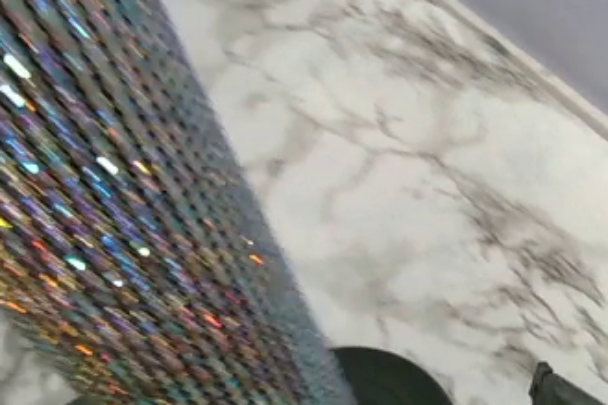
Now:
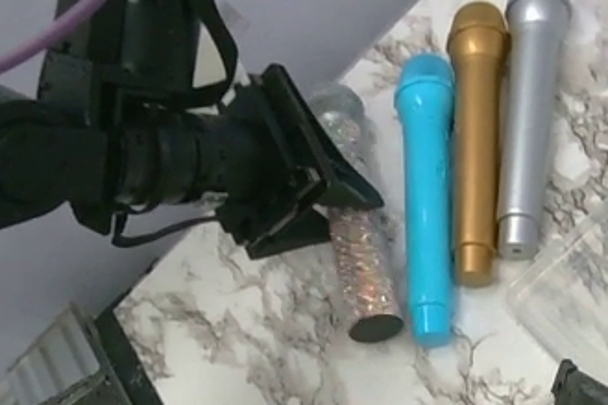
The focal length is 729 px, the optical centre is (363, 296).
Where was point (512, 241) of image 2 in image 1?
out of view
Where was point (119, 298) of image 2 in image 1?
out of view
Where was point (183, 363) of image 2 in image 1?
out of view
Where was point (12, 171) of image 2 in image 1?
moved
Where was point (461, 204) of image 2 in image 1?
out of view
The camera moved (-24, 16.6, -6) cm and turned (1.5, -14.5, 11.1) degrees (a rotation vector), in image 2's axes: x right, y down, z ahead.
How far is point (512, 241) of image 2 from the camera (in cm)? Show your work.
In image 1: out of view, so can't triangulate
Depth ≈ 47.3 cm
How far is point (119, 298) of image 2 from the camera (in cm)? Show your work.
In image 1: out of view, so can't triangulate
Depth ≈ 70.3 cm
